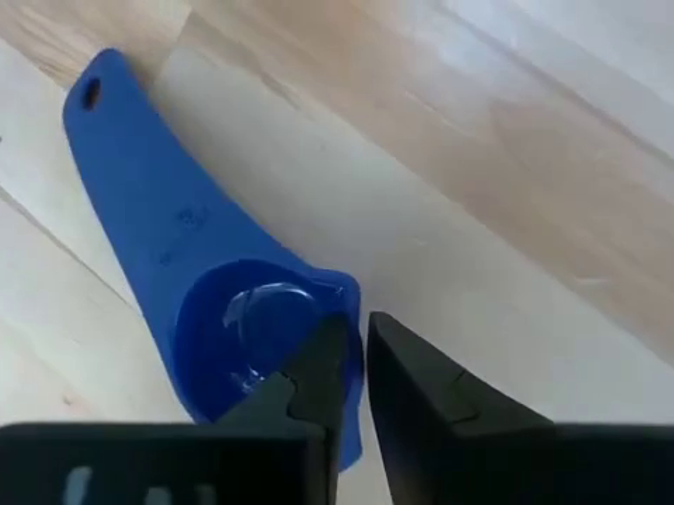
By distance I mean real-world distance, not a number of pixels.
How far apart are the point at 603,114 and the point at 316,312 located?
80 mm

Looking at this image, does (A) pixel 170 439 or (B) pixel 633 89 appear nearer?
(A) pixel 170 439

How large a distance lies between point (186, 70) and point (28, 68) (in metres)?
0.060

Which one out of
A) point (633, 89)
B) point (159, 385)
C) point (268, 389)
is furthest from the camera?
point (159, 385)

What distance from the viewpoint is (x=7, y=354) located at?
0.164 m

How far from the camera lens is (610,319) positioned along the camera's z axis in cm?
11.1

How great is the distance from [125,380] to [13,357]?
0.168 ft

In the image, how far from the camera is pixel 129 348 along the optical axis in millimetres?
148

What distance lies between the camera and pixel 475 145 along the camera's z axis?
113 mm

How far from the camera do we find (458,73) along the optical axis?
0.112 m

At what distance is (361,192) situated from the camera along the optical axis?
0.400 ft

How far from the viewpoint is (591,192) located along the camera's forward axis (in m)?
0.109

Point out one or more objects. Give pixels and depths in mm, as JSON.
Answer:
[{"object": "dark blue cup", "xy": [225, 326], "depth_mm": 117}]

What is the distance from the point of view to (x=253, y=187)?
0.425 ft

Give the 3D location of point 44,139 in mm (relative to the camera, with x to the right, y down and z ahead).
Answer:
(-98, -38, 146)

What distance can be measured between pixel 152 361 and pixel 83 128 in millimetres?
75

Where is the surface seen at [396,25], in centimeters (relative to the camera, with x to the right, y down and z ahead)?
(1.5, -5.6, 11.4)

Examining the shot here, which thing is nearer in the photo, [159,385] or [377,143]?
[377,143]
